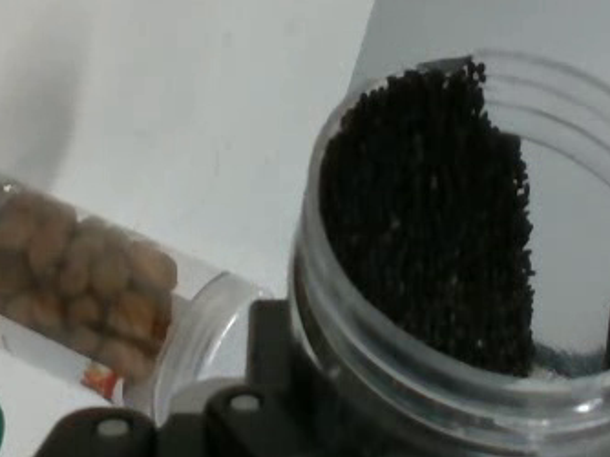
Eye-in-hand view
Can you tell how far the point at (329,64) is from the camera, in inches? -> 29.6 in
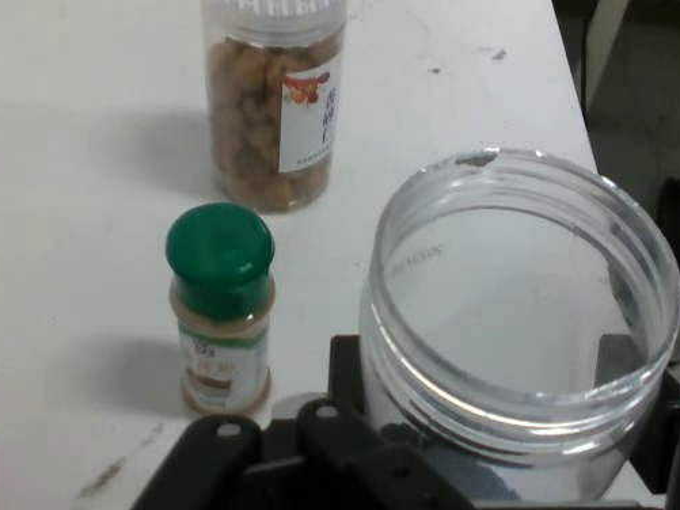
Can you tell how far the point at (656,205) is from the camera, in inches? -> 48.2 in
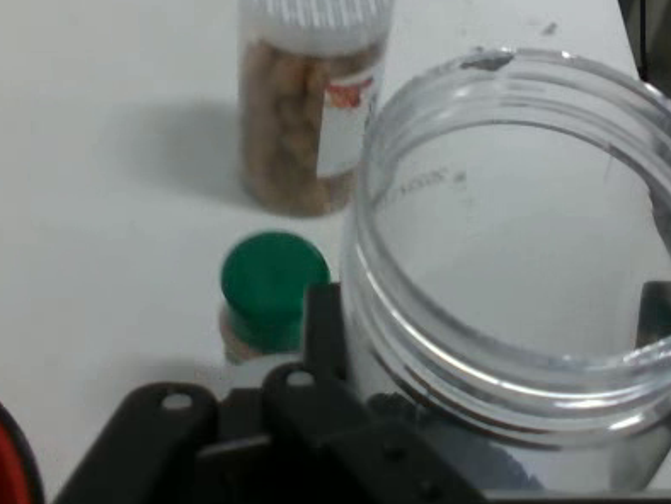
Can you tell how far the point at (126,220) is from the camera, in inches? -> 18.7 in
